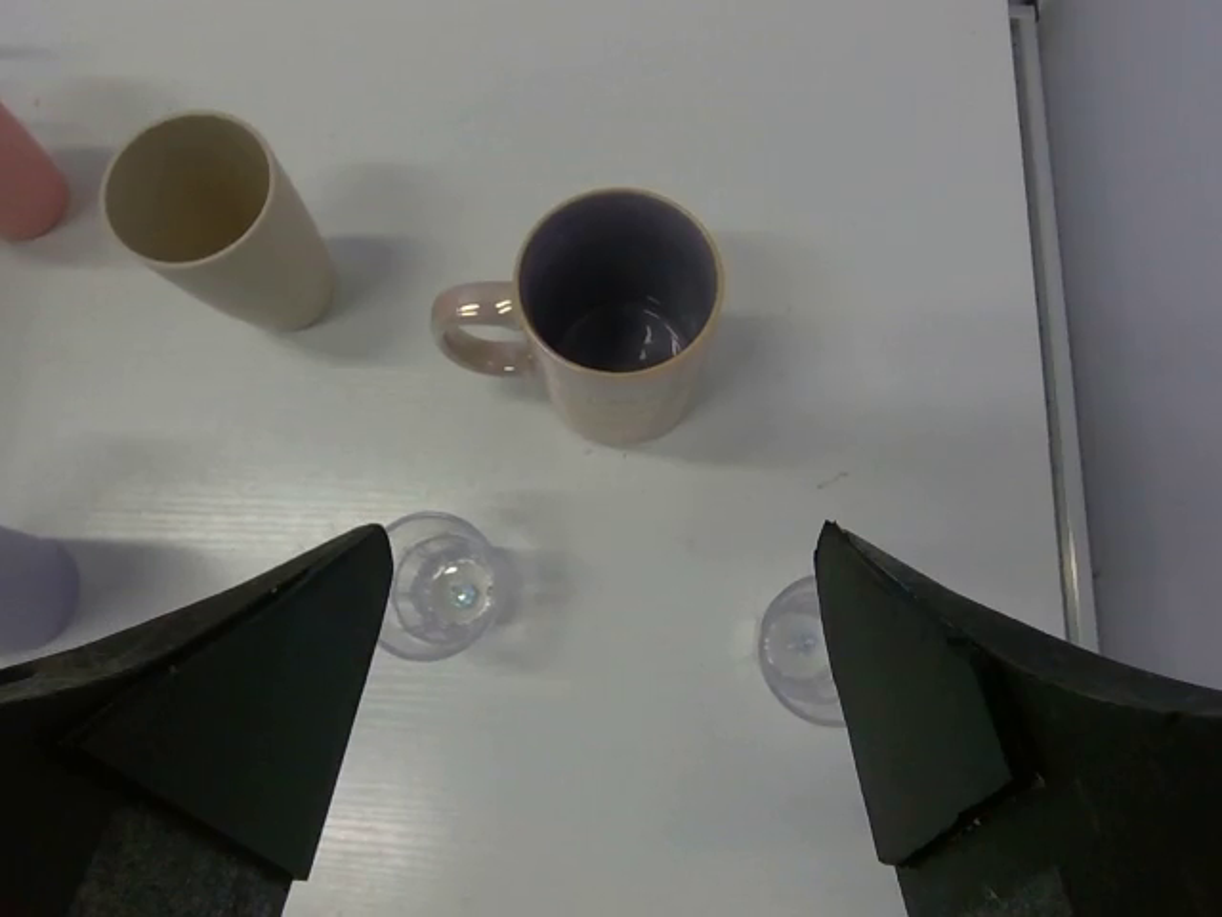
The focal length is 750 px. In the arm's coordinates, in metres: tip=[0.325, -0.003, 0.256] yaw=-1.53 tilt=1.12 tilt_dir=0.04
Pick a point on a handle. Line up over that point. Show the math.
Handle: pixel (482, 304)
Spot straight below the gripper: (624, 608)
Gap right in the image: about -0.061 m
Gap up in the image: about 0.125 m
Image right, in the arm's axes = (cos(yaw), sin(yaw)) = (cos(-1.53), sin(-1.53)) = (0.041, -0.999)
Image up, in the arm's axes = (-sin(yaw), cos(yaw)) = (0.999, 0.041)
Move = gap right * image right + gap up * image up = -0.061 * (0.041, -0.999) + 0.125 * (0.999, 0.041) = (0.122, 0.066) m
Goal = tip + move = (0.325, -0.003) + (0.122, 0.066) = (0.447, 0.063) m
Distance to move = sqrt(0.122^2 + 0.066^2) = 0.139 m
Lined up before the move (within 0.02 m)? 0.139 >= 0.02, so no
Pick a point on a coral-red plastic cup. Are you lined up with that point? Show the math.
Coral-red plastic cup: pixel (31, 182)
Spot straight below the gripper: (624, 608)
Gap right in the image: about -0.327 m
Gap up in the image: about 0.227 m
Image right, in the arm's axes = (cos(yaw), sin(yaw)) = (cos(-1.53), sin(-1.53)) = (0.041, -0.999)
Image up, in the arm's axes = (-sin(yaw), cos(yaw)) = (0.999, 0.041)
Move = gap right * image right + gap up * image up = -0.327 * (0.041, -0.999) + 0.227 * (0.999, 0.041) = (0.213, 0.336) m
Goal = tip + move = (0.325, -0.003) + (0.213, 0.336) = (0.538, 0.333) m
Distance to move = sqrt(0.213^2 + 0.336^2) = 0.398 m
Lined up (within 0.02 m)? 0.398 >= 0.02, so no
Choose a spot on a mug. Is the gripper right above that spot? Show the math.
Mug: pixel (201, 201)
Spot straight below the gripper: (624, 608)
Gap right in the image: about -0.212 m
Gap up in the image: about 0.196 m
Image right, in the arm's axes = (cos(yaw), sin(yaw)) = (cos(-1.53), sin(-1.53)) = (0.041, -0.999)
Image up, in the arm's axes = (-sin(yaw), cos(yaw)) = (0.999, 0.041)
Move = gap right * image right + gap up * image up = -0.212 * (0.041, -0.999) + 0.196 * (0.999, 0.041) = (0.187, 0.220) m
Goal = tip + move = (0.325, -0.003) + (0.187, 0.220) = (0.512, 0.217) m
Distance to move = sqrt(0.187^2 + 0.220^2) = 0.289 m
Lined up (within 0.02 m)? 0.289 >= 0.02, so no
